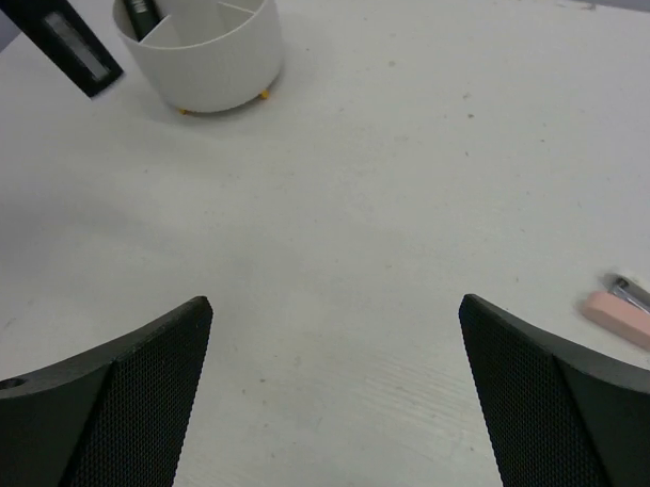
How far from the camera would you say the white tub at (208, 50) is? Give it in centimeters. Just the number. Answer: 36.0
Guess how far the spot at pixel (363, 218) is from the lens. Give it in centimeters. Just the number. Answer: 37.0
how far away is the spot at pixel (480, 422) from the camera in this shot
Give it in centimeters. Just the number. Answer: 28.6
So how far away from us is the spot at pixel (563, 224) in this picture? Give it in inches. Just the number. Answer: 13.6
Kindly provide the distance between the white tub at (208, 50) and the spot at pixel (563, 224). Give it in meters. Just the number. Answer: 0.335
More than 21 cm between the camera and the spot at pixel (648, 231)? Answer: Yes.
